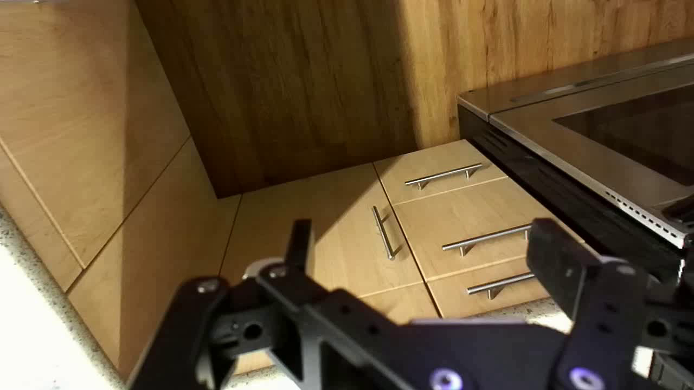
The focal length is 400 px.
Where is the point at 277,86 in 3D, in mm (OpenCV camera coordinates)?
(-208, -317, 1148)

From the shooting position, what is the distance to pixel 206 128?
1177mm

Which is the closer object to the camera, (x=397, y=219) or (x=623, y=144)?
(x=623, y=144)

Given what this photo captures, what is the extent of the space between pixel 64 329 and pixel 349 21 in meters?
0.946

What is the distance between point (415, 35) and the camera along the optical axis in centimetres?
113.3

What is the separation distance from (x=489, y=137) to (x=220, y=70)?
76.6 cm

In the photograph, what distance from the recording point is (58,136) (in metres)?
0.594

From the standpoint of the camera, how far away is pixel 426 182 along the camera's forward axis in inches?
41.45

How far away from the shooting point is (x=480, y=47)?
3.853ft

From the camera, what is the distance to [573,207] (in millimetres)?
754

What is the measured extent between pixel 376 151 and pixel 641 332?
47.18 inches

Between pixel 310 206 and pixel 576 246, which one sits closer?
pixel 576 246

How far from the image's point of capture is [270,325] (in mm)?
115

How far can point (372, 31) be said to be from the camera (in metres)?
1.114

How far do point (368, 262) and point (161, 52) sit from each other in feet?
2.652

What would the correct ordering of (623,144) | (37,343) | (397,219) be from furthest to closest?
(397,219) → (623,144) → (37,343)

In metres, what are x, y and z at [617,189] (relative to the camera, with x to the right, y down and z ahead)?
(0.429, -0.010, 0.637)

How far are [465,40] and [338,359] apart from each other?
1219 mm

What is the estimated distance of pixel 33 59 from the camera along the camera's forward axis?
1.901 feet

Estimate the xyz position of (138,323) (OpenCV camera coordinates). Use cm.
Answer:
(-36.0, 21.7, 67.8)

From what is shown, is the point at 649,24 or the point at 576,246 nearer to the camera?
the point at 576,246

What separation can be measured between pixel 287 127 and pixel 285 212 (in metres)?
0.284

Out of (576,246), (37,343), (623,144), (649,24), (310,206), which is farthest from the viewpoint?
(649,24)
